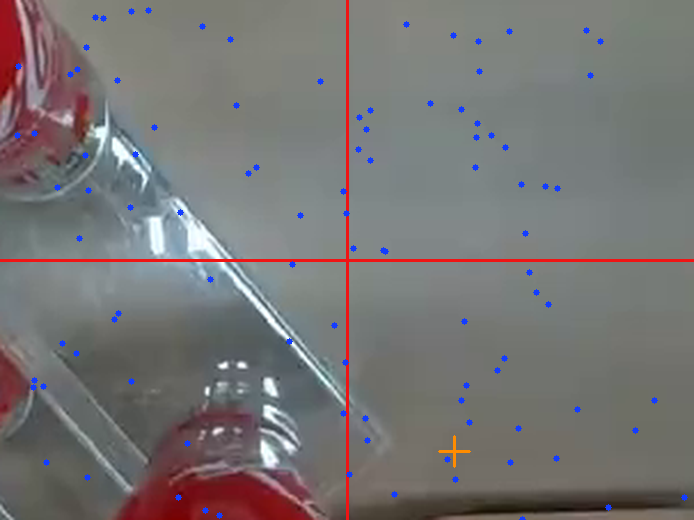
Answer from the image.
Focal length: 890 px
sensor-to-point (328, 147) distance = 16.9 inches
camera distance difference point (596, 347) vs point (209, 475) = 10.6 inches
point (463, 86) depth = 17.1 inches
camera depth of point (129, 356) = 16.5 inches
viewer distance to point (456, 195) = 17.1 inches
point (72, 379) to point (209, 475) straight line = 10.5 inches
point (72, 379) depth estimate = 16.4 inches
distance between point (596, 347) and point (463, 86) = 5.5 inches
